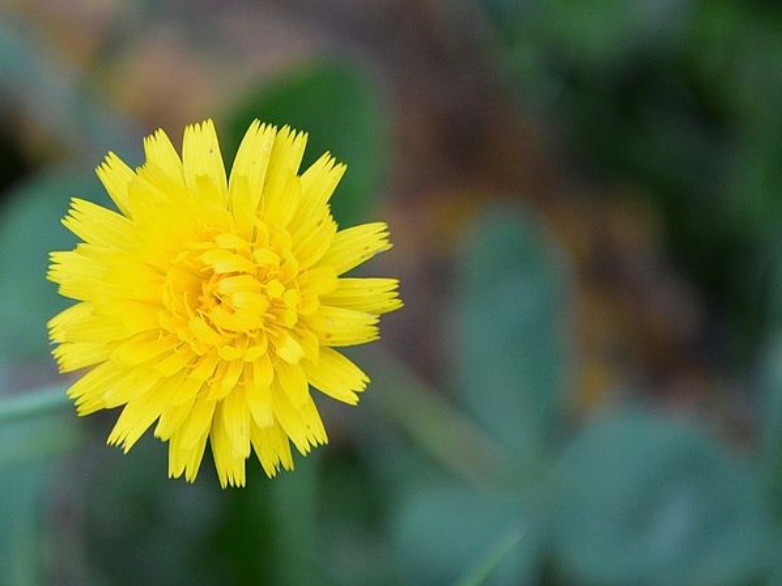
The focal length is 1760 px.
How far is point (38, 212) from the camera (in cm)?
20.1
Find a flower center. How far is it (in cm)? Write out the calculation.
Pixel: (233, 292)
Opposite edges: (171, 331), (292, 255)
Apparent size = √((292 − 171)² + (331 − 255)²) = 143 px
Actual size ≈ 1.1 cm
Distance = focal length × actual size ÷ apparent size = 1760 × 1.1 ÷ 143 = 13.5 cm
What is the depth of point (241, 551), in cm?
20.4
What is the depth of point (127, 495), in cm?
20.5
